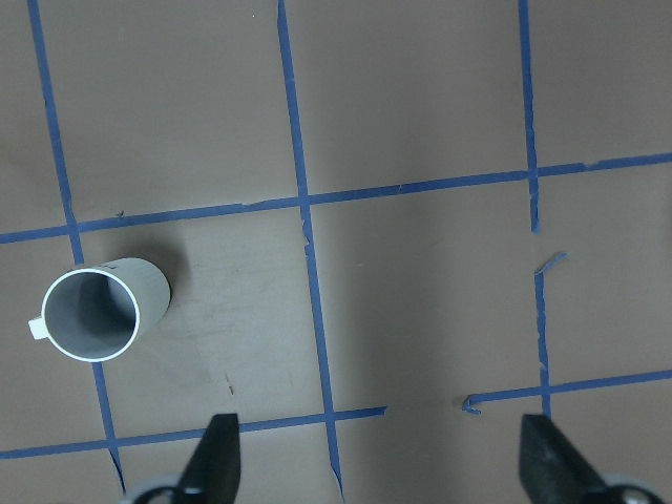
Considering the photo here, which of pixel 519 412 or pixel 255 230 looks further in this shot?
pixel 519 412

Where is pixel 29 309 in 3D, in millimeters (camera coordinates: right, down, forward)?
(-328, 59, 516)

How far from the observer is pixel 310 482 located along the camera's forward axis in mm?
547

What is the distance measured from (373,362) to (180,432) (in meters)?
0.226

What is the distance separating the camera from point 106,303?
0.515 m

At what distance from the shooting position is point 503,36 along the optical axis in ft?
1.611

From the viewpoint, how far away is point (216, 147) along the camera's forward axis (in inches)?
19.59

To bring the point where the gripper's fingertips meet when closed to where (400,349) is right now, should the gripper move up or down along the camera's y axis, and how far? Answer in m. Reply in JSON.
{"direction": "down", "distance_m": 0.046}

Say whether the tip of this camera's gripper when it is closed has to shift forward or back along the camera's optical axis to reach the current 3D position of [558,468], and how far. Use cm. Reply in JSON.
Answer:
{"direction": "back", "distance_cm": 4.0}

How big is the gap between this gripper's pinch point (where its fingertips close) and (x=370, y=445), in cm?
41.5

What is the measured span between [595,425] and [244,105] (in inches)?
20.45

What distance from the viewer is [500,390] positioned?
21.22 inches

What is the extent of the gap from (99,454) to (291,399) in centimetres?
22.1

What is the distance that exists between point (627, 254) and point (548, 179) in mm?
121

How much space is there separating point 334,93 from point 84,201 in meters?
0.279

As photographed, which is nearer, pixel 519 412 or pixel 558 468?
pixel 558 468

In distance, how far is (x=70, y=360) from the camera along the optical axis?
52.4cm

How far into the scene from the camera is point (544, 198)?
1.683 feet

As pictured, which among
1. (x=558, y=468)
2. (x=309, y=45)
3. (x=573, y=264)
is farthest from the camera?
(x=573, y=264)

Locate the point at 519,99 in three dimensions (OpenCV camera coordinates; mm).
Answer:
(185, -159, 499)

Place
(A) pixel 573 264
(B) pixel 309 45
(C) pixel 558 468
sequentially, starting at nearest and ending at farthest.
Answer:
(C) pixel 558 468 → (B) pixel 309 45 → (A) pixel 573 264

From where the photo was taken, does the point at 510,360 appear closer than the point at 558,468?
No

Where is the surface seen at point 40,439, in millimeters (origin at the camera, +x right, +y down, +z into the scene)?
(-328, 204, 533)

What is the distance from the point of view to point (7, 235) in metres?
0.504

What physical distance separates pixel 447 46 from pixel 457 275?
0.235 m

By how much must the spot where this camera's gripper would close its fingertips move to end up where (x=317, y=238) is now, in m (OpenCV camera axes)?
(-0.035, -0.073, 0.352)

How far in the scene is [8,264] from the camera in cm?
50.9
